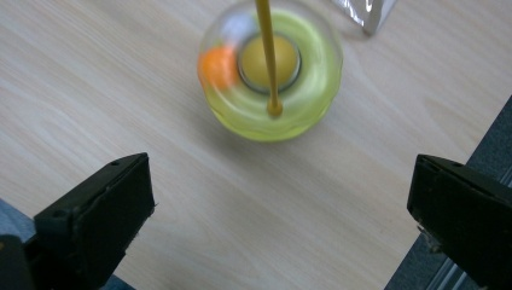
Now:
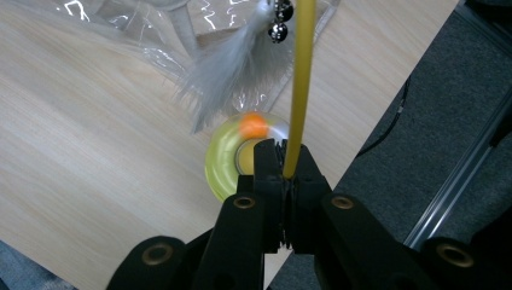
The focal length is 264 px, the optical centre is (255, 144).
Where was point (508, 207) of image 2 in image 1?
out of view
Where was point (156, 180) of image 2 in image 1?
hidden
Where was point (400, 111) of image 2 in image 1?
hidden
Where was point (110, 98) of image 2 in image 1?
out of view
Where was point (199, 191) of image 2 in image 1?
hidden
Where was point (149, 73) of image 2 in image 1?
out of view
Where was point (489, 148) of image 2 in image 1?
out of view
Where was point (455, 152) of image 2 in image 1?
out of view
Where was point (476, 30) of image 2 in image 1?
out of view
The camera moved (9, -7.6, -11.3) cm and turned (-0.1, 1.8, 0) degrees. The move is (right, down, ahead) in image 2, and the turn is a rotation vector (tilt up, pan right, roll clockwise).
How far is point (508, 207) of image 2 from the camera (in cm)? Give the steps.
Match in image 1: out of view, so can't triangulate
Estimated depth ≈ 103.2 cm
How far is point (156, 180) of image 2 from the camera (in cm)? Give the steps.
Match in image 1: hidden, so can't triangulate
Estimated depth ≈ 31.7 cm
